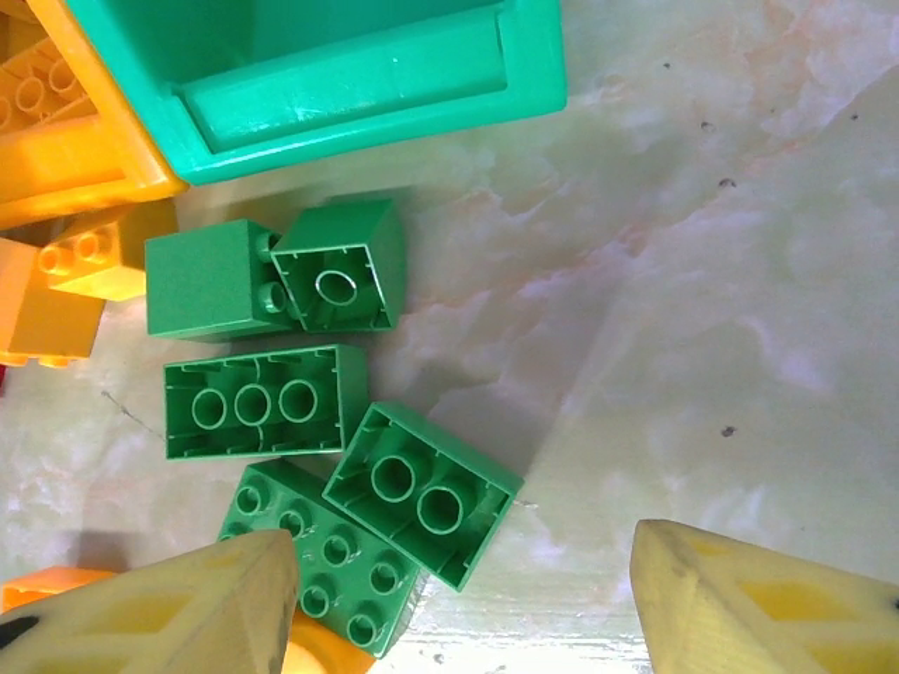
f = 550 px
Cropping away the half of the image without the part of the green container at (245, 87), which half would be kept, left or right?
left

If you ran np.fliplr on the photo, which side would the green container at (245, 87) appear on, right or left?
right

